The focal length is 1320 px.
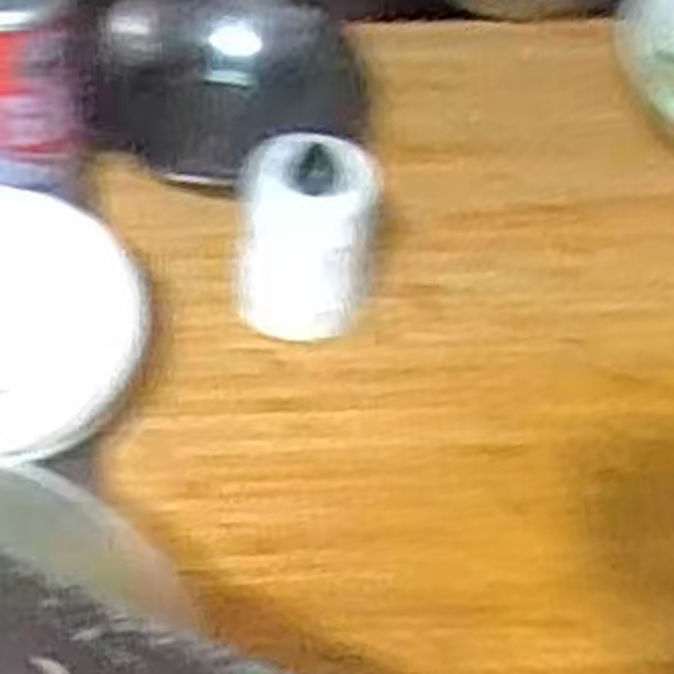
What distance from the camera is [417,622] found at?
1.981ft

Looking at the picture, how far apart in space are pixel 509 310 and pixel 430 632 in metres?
0.20

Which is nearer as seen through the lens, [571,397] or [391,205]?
[571,397]

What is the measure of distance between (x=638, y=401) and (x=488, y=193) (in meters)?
0.16

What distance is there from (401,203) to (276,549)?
0.764 feet

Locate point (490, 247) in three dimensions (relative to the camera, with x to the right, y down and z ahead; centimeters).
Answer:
(8.4, -4.8, 74.7)

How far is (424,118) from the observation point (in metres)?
0.80

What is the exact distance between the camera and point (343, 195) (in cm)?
64.0

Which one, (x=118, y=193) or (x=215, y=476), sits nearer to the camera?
(x=215, y=476)

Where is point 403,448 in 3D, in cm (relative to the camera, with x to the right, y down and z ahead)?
(3.3, 5.6, 66.4)

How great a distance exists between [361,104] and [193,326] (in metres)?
0.19

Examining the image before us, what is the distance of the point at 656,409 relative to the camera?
0.68 metres

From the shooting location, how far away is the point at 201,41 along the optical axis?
760 mm

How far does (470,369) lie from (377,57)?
0.23 m

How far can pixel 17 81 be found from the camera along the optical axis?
63.5cm

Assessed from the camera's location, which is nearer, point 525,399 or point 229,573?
point 229,573

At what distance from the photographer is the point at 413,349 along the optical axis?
2.288 feet

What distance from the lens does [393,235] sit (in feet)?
2.44

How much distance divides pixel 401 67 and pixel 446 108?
3.9 cm

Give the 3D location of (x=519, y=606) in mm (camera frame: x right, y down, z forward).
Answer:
(85, 126, 619)

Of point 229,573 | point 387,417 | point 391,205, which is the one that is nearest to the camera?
point 229,573

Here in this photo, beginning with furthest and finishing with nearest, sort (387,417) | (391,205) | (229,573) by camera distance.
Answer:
(391,205) > (387,417) > (229,573)

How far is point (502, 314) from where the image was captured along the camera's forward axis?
71.7 cm
